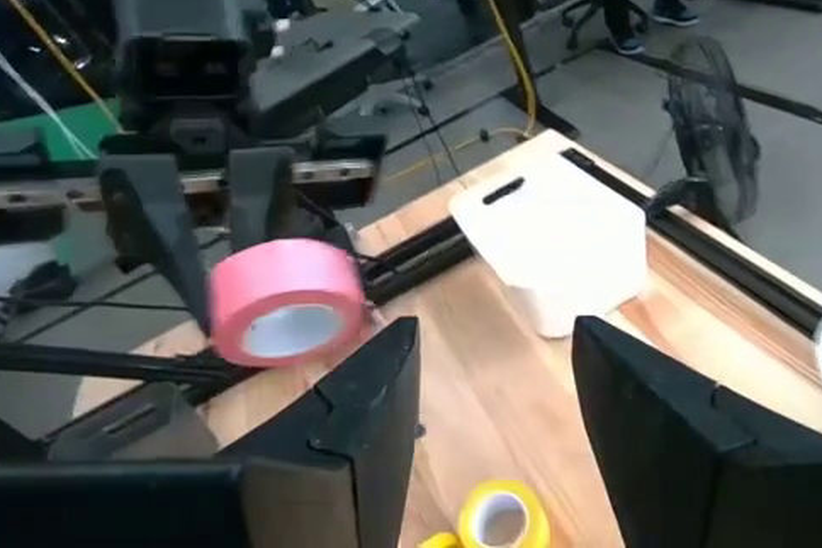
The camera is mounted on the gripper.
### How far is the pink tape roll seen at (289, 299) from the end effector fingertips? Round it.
11 cm.

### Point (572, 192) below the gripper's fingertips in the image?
Nope.

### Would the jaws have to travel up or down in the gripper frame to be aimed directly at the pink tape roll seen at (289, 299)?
Down.

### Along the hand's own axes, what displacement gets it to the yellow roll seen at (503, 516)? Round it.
3 cm right, 28 cm down, 21 cm forward.

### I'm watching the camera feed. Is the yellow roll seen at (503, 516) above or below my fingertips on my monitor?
Below.

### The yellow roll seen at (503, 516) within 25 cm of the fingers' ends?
Nope.

